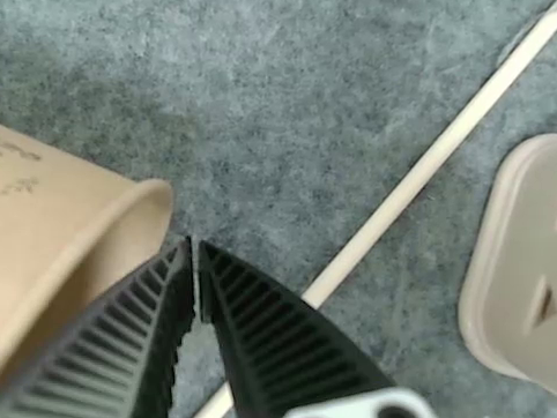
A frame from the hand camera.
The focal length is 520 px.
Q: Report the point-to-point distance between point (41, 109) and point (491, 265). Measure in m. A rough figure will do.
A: ~0.14 metres
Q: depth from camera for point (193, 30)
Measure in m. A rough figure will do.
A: ~0.15 metres
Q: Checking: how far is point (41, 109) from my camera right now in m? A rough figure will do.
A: ~0.14 metres
